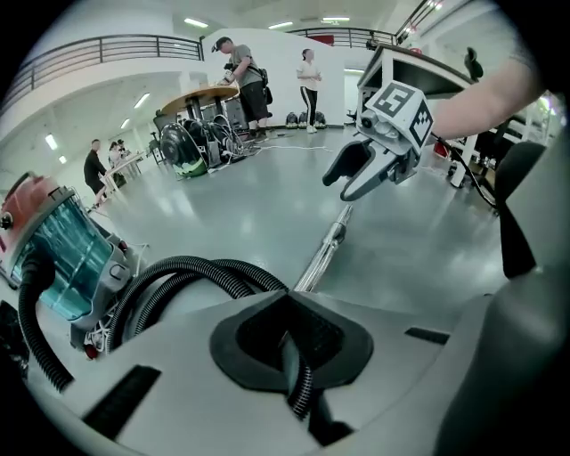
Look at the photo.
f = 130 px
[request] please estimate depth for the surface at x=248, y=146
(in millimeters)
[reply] approximately 1459 millimeters
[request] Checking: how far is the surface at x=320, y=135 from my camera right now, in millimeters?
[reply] approximately 1846 millimeters
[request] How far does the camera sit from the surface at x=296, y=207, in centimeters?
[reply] approximately 48.1 centimeters
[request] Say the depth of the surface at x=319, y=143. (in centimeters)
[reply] approximately 134.0 centimeters
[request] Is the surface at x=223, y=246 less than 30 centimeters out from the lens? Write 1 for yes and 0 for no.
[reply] 0
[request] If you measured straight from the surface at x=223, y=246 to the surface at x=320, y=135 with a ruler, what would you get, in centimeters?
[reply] approximately 220.0 centimeters
